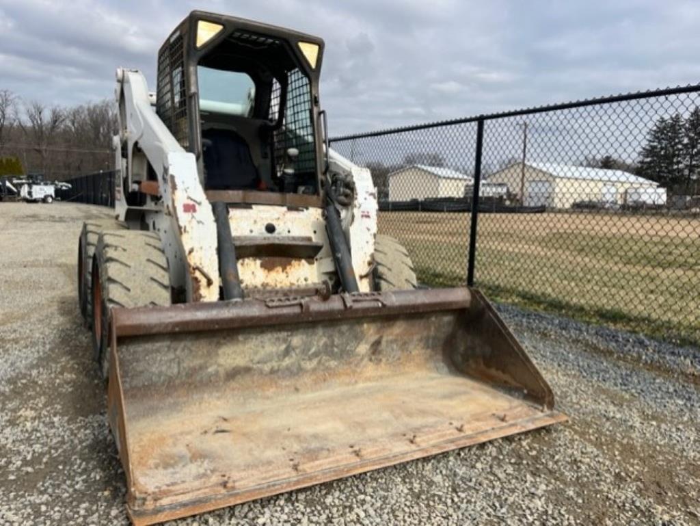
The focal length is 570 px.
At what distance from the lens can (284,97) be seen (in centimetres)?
525

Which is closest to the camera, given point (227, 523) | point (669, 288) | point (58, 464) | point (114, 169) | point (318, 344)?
point (227, 523)

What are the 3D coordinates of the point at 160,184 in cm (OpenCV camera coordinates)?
(-134, -56, 406)

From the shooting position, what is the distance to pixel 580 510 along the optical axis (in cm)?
272

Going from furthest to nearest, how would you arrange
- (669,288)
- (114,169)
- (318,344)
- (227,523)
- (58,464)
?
(669,288)
(114,169)
(318,344)
(58,464)
(227,523)

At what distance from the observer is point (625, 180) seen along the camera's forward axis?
708cm

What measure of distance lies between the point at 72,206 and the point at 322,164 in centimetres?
3558

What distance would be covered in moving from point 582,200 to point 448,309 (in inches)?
202

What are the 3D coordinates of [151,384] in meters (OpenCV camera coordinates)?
(-1.11, 0.68, 3.21)

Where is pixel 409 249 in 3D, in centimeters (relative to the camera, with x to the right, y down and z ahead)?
(113, -26, 1085)

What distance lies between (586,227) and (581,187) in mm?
650

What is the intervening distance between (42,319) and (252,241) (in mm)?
3372

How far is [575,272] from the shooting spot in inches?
386

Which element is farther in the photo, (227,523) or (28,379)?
(28,379)

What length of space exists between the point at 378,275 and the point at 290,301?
1321mm

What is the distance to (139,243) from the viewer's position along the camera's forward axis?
3871mm

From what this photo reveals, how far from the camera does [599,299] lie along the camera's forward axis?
23.8 feet

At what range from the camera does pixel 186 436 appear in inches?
117

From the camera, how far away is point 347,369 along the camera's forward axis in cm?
380

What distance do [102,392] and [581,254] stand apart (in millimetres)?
11097

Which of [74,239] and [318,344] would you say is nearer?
[318,344]

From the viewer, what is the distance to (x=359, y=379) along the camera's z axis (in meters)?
3.83

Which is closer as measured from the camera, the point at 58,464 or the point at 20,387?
the point at 58,464
